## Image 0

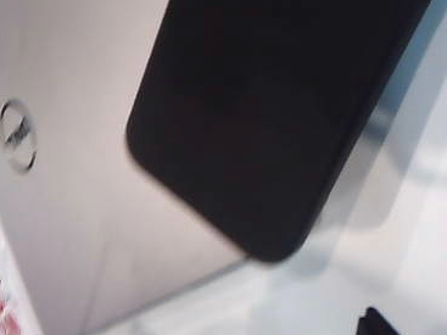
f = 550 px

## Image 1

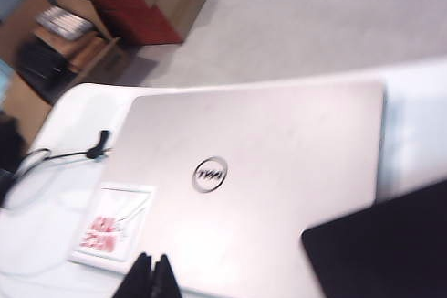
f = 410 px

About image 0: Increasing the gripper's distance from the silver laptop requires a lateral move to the right.
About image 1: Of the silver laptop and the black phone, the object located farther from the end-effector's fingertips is the silver laptop.
